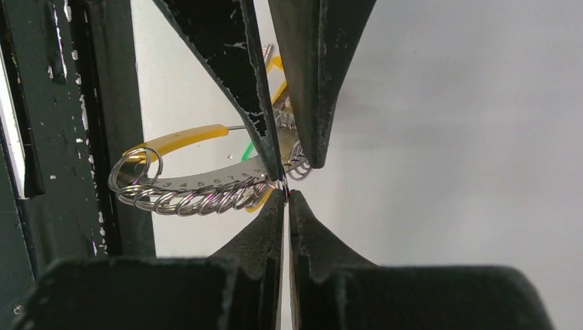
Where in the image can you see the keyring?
[192,190]

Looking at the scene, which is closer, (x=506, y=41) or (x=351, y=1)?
(x=351, y=1)

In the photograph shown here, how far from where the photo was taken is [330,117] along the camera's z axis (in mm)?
111

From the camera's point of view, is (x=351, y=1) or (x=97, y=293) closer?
(x=97, y=293)

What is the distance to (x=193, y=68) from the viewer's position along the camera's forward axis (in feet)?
0.85

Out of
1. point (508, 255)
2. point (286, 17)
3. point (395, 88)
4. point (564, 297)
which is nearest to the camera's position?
point (286, 17)

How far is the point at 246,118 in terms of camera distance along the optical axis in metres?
0.10

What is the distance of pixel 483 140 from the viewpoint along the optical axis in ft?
1.08

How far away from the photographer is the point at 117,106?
0.26 meters

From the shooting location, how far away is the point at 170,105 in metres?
0.27

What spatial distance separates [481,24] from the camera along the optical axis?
0.29m

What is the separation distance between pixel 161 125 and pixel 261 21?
0.383 ft

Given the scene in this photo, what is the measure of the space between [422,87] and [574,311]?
0.40 meters

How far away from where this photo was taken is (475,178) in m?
0.34

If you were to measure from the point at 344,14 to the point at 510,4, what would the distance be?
0.29 meters

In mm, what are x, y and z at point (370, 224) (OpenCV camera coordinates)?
(81, 61, 338)

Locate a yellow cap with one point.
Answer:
(184, 138)

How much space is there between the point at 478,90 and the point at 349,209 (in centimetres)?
16.7

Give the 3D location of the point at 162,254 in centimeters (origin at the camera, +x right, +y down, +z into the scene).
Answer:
(-12.1, 8.4, 30.9)
